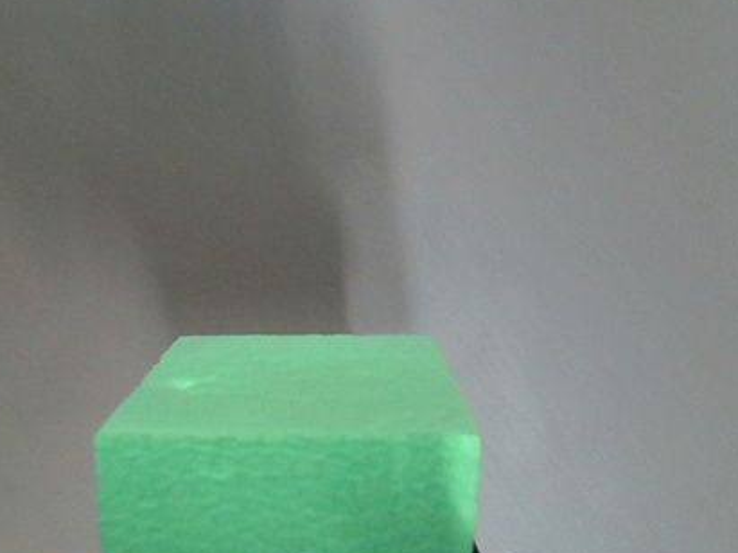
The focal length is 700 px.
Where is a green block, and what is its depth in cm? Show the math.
Pixel: (286, 478)
Opposite edges: (99, 514), (474, 514)
Apparent size = 474 - 99 = 375 px
True size ≈ 6.0 cm
Distance from the camera = focal length * true size / apparent size = 700 * 6.0 / 375 = 11.2 cm
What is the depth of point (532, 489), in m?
0.259
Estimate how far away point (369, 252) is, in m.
0.247
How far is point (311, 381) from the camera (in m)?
0.133
